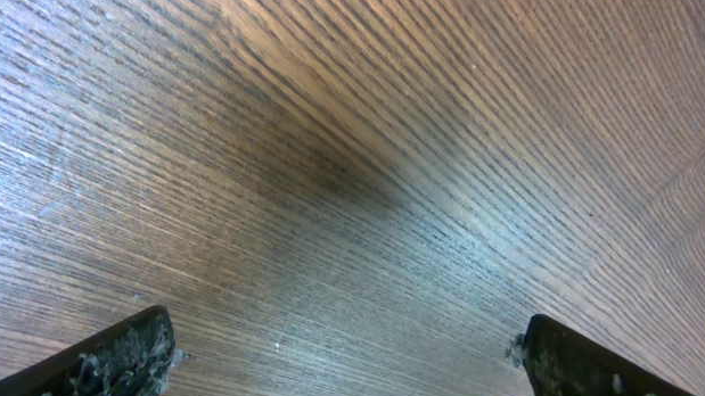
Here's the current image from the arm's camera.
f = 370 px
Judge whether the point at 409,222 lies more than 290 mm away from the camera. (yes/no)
No

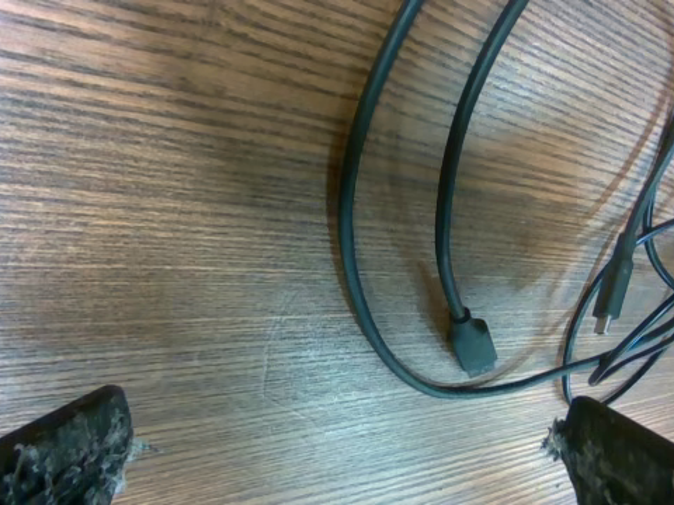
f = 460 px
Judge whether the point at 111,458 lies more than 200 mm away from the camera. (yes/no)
No

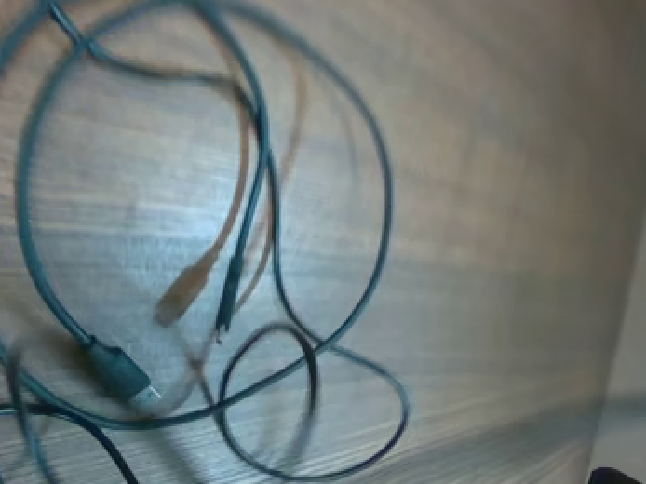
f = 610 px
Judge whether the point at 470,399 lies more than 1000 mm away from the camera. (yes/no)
No

